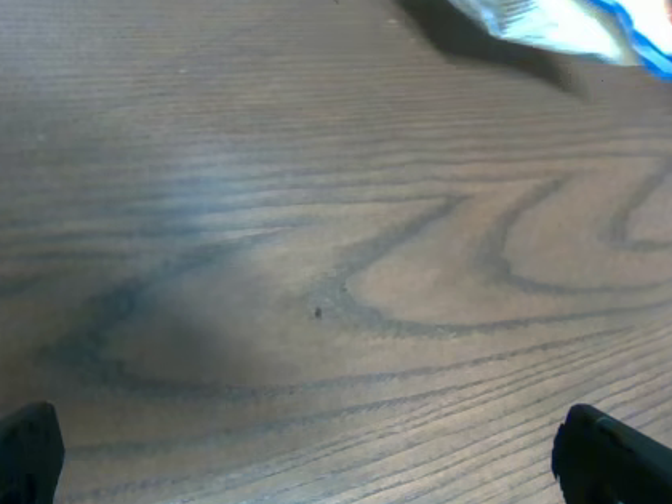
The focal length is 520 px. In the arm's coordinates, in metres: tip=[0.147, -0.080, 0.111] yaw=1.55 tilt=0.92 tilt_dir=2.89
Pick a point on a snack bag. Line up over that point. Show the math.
Snack bag: at (588, 8)
Spot straight below the gripper: (213, 463)
Gap right in the image ~ 0.168 m
Gap up in the image ~ 0.222 m
Image right, in the arm's axes = (cos(yaw), sin(yaw)) = (cos(1.55), sin(1.55)) = (0.021, 1.000)
Image up, in the arm's axes = (-sin(yaw), cos(yaw)) = (-1.000, 0.021)
Move = gap right * image right + gap up * image up = 0.168 * (0.021, 1.000) + 0.222 * (-1.000, 0.021) = (-0.218, 0.173) m
Goal = tip + move = (0.147, -0.080) + (-0.218, 0.173) = (-0.071, 0.093) m
Distance to move = sqrt((-0.218)**2 + 0.173**2) = 0.278 m
Lined up already (within 0.02 m)? 0.278 >= 0.02, so no
